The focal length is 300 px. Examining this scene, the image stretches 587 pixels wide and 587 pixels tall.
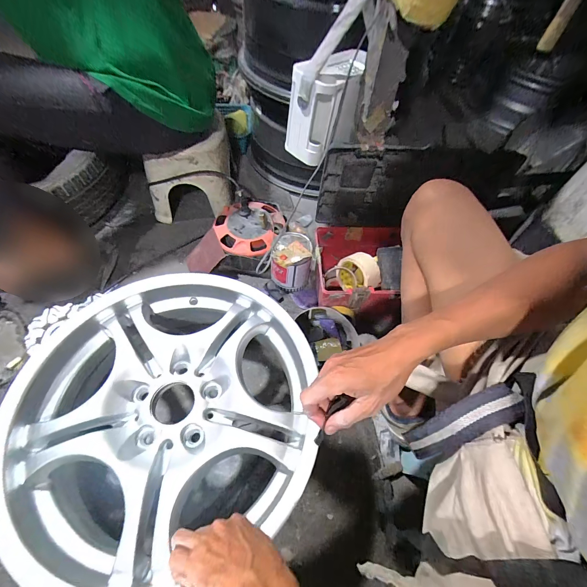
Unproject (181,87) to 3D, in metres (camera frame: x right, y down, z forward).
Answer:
(-0.241, -0.442, 0.640)

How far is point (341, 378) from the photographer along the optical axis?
0.341m

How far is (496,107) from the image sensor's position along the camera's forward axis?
0.785m

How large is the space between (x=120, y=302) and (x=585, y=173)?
2.761 feet

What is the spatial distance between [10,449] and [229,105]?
1.037 metres

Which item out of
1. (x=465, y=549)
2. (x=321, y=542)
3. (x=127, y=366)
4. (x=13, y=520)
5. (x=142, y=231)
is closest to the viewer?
(x=465, y=549)

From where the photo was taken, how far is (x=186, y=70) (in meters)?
0.606

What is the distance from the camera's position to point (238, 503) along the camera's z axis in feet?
1.756

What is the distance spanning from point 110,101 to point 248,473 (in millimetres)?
743

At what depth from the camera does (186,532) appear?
337 mm

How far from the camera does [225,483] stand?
556 millimetres

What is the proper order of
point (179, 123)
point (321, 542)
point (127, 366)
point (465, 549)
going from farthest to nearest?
point (179, 123), point (321, 542), point (127, 366), point (465, 549)

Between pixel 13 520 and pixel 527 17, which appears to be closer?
pixel 13 520

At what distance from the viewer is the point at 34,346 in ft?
2.078

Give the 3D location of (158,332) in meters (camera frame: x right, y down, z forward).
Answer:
(-0.233, 0.068, 0.511)

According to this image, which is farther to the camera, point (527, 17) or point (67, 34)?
point (527, 17)

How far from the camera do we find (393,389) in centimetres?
34.0

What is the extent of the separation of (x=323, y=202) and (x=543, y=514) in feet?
1.984

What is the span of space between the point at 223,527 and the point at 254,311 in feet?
1.089

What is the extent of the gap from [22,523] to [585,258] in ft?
2.327

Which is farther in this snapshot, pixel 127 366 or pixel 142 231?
pixel 142 231

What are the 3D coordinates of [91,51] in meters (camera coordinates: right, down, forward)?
(-0.361, -0.432, 0.532)

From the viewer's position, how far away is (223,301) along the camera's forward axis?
0.590m
